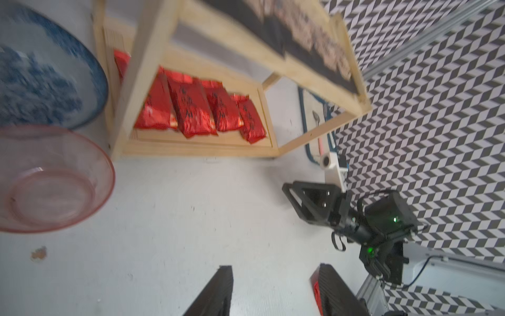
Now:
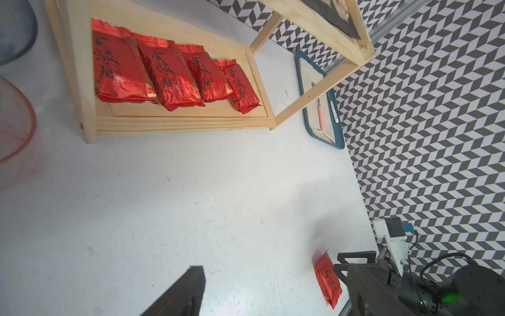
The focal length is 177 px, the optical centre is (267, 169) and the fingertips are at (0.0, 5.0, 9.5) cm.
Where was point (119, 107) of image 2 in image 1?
[144, 132]
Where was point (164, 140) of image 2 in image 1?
[179, 163]
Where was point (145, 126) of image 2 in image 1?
[164, 150]
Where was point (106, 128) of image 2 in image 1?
[131, 150]
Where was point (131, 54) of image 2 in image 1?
[161, 88]
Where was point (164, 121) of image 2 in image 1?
[181, 146]
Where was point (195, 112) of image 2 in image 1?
[208, 140]
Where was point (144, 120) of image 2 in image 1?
[164, 145]
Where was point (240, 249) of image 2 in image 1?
[250, 272]
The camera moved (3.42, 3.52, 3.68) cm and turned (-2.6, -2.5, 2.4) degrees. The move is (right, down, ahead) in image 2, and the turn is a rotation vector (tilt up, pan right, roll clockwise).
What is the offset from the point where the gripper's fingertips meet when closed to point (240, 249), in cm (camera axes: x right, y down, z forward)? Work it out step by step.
Same point in image 1: (250, 272)
Lens distortion: small
With the camera's turn undone = (250, 272) rotated by (2.6, 2.5, -2.4) degrees = (262, 262)
Disparity in x = 262 - 240 = 22 px
Pixels from centre = 262 - 267 = -5 px
Depth = (focal length * move right - pixels from centre * move ahead) / disparity = (177 * 3.42 - (-5) * 3.68) / 22 = (605.34 - (-18.4)) / 22 = 623.74 / 22 = 28.4 cm
Right of the camera ~ -4.3 cm
Down from the camera ~ 12.0 cm
From the fingertips = (right, down, depth) - fingertips = (-4.3, 12.0, 28.4) - (0.0, 5.0, 9.5) = (-4.3, 7.0, 18.9) cm
Between the fingers? no
